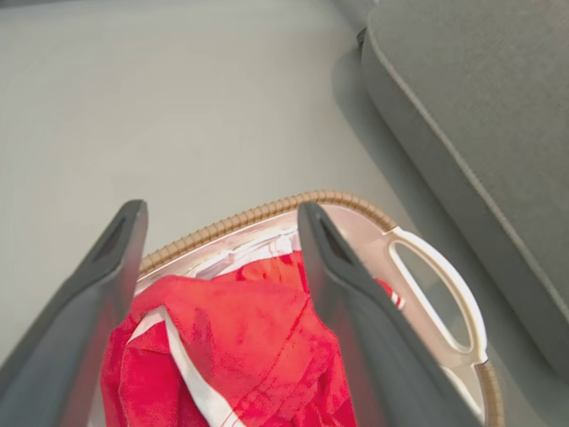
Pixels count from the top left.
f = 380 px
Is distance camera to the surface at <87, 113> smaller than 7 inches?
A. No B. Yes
A. No

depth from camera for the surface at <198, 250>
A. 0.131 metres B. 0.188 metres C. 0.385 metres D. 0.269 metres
D. 0.269 metres

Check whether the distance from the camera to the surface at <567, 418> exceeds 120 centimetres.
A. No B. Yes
A. No

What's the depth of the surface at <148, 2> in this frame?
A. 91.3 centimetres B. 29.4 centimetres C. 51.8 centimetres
C. 51.8 centimetres

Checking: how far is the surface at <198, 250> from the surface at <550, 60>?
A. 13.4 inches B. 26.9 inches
A. 13.4 inches

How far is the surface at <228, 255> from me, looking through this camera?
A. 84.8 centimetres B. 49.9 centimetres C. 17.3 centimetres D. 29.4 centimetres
D. 29.4 centimetres

